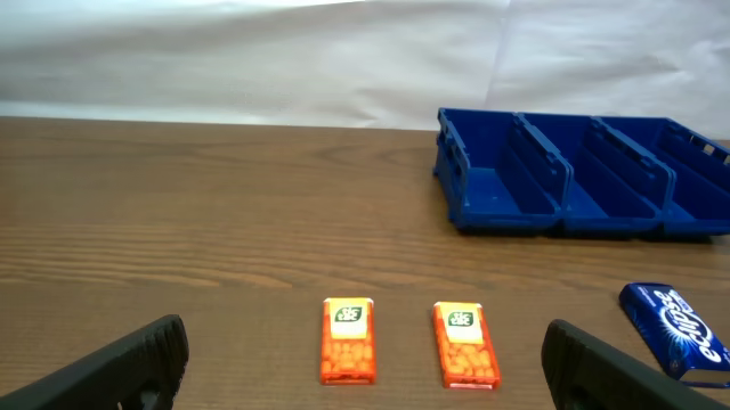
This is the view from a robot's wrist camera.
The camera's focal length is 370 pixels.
Tapping the blue pack on its right edge sends it which way, toward the centre or away from the centre of the image? Answer in JSON.
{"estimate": "toward the centre"}
Seen through the front of a slide of this image, which side holds the blue pack, left or right? Answer in JSON.
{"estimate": "right"}
